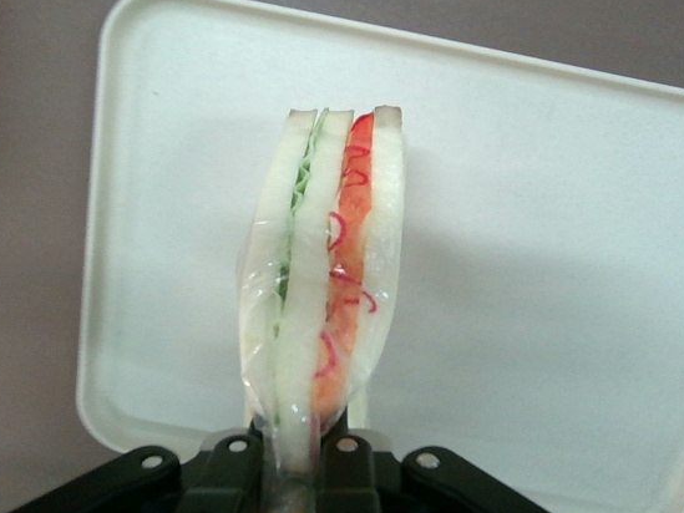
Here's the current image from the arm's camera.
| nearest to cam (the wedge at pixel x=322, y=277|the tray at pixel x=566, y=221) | the wedge |
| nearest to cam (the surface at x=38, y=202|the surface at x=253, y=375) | the surface at x=253, y=375 |
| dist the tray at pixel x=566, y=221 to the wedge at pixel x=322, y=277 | 0.184 meters |
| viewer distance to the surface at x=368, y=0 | 0.243 meters |
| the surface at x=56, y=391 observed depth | 0.302 meters |
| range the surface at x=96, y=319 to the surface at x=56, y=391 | 0.060 meters |
